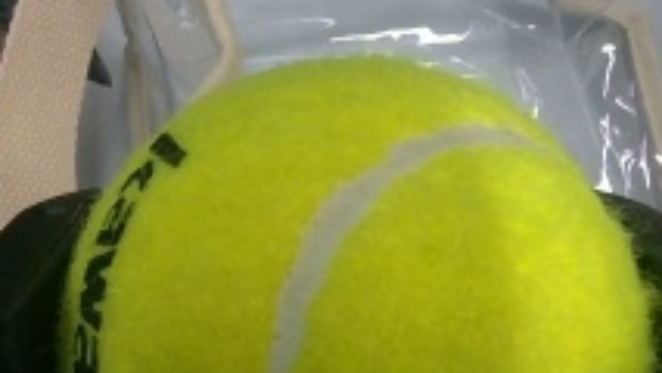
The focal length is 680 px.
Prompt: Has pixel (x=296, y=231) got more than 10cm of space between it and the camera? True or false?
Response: false

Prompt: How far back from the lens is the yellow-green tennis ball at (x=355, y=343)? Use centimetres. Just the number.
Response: 6.0

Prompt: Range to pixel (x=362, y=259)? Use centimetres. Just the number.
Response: 6.3

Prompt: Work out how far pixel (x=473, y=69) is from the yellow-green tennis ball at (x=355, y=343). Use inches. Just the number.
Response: 11.5

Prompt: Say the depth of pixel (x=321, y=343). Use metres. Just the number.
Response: 0.059

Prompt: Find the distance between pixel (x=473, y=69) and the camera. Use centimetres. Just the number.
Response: 33.6

